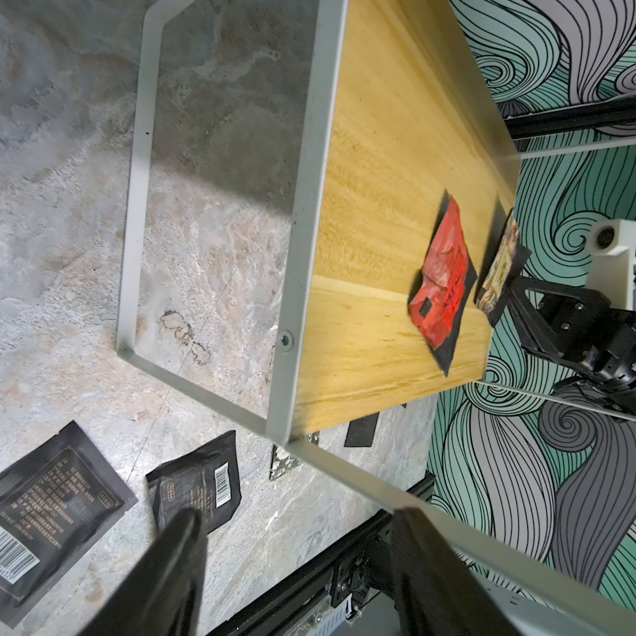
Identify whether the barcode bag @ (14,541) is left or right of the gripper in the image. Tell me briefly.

Measured against the claw, the barcode bag @ (14,541) lies left.

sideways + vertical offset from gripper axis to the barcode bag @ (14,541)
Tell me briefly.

You'd move 16.9 centimetres left and 11.5 centimetres down.

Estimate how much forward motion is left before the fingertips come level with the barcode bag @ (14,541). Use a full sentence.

Ignoring sideways offset, the barcode bag @ (14,541) is ahead of the fingertips along the tool axis by 7.2 centimetres.

